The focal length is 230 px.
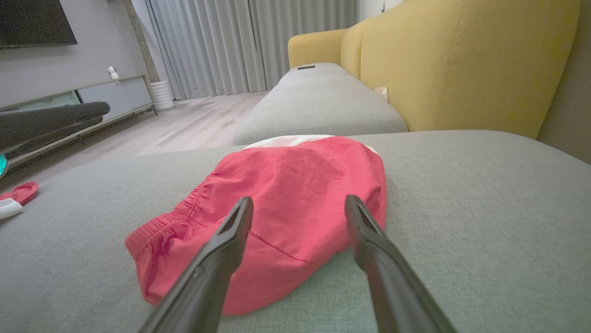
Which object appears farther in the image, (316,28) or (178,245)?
(316,28)

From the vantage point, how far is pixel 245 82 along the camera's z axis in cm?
374.6

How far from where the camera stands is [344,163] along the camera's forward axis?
0.251 m

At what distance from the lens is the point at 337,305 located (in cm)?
17.5

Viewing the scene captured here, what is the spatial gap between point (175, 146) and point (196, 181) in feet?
5.393

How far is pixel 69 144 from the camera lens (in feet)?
7.144

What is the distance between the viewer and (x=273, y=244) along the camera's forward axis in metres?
0.174

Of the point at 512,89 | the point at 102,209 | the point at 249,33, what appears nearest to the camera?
the point at 102,209

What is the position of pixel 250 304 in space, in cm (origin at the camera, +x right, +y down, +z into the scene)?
(-3.5, 9.2, 17.4)

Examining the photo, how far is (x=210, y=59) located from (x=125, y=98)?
163.8cm

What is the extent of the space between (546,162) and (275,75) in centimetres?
383.6

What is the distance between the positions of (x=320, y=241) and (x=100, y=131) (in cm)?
327.5

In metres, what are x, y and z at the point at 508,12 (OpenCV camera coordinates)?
(0.453, -0.368, 0.451)

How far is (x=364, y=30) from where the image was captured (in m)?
1.439

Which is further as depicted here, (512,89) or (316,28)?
(316,28)

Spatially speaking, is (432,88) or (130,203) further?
(432,88)

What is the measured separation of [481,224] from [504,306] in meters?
0.086

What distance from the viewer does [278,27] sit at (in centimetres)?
333.0

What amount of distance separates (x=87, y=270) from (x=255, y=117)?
64.2cm

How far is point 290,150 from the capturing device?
0.234 metres

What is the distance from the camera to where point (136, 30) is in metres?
2.867

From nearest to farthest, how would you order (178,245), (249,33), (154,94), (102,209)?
(178,245) < (102,209) < (154,94) < (249,33)

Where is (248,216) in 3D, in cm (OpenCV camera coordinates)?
(-2.1, 1.4, 10.0)
